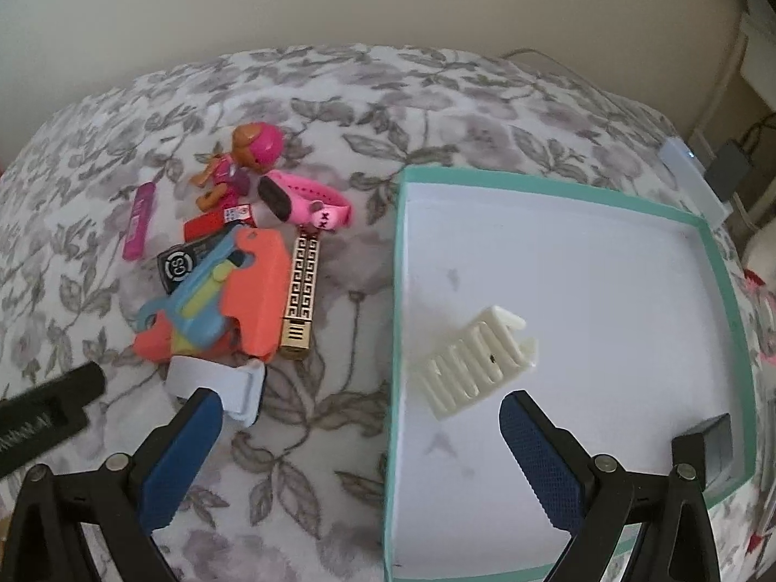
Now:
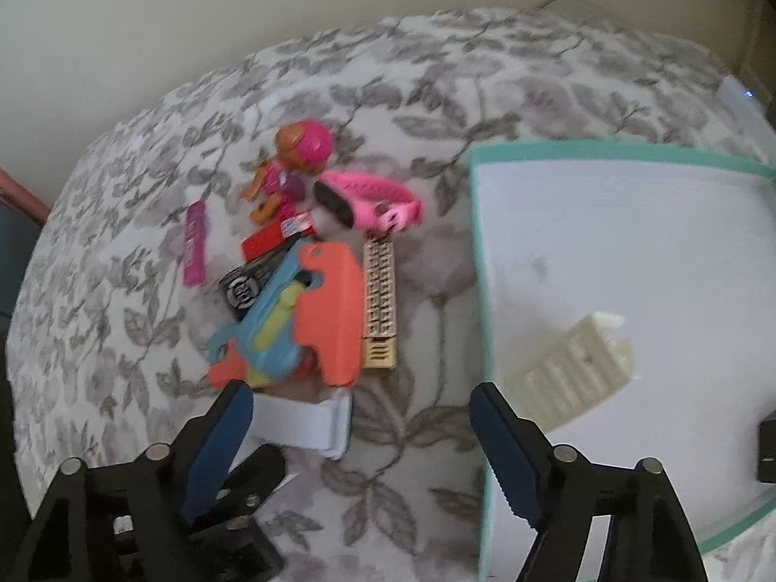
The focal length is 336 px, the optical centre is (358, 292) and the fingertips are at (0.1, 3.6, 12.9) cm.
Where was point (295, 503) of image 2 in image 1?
[203, 477]
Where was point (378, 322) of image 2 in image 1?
[298, 306]
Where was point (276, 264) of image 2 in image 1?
[214, 243]
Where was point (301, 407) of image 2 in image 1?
[218, 368]
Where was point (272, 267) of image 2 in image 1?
[210, 245]
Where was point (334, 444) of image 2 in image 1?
[245, 409]
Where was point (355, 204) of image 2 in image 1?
[293, 200]
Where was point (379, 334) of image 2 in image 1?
[298, 317]
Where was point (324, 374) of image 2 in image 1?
[244, 344]
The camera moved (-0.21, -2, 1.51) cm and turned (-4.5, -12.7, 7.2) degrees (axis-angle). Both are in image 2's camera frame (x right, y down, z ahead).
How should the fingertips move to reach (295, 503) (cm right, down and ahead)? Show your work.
Match in image 1: (203, 477)
Lens distortion: significant, but it mostly cancels in the depth
Corrected for the turn = (203, 477) rotated by (4.5, 12.7, -7.2) degrees = (310, 445)
Parallax in y = 445 - 503 = -58 px
Pixels from centre = 445 - 292 = 153 px
Depth = (focal length * move down - pixels from centre * move ahead) / parallax = (336 * (-2) - 153 * 1.51) / (-58) = (-672 - 231.03) / (-58) = -903.03 / (-58) = 15.6 cm
Right of the camera: about -3.4 cm
Down from the camera: about 11.5 cm
From the fingertips = (right, down, depth) - fingertips = (-3.4, 11.5, 15.6) - (0.1, 3.6, 12.9) = (-3.5, 7.9, 2.7) cm
Would the fingertips close on that exact spot? no
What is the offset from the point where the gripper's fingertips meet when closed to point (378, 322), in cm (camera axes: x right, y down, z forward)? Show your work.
Match in image 1: (298, 306)
Lens distortion: small
Corrected for the turn = (298, 306) rotated by (4.5, 12.7, -7.2) degrees = (374, 282)
Parallax in y = 282 - 322 = -40 px
Pixels from centre = 282 - 292 = -10 px
Depth = (focal length * move down - pixels from centre * move ahead) / parallax = (336 * (-2) - (-10) * 1.51) / (-40) = (-672 - (-15.1)) / (-40) = -656.9 / (-40) = 16.4 cm
Right of the camera = (x - centre x) * depth / focal length = (378 - 358) * 16.4 / 336 = 1.0 cm
Down from the camera = (y - centre y) * depth / focal length = (322 - 292) * 16.4 / 336 = 1.5 cm
From the fingertips = (right, down, depth) - fingertips = (1.0, 1.5, 16.4) - (0.1, 3.6, 12.9) = (0.9, -2.1, 3.5) cm
Would the fingertips close on that exact spot? no
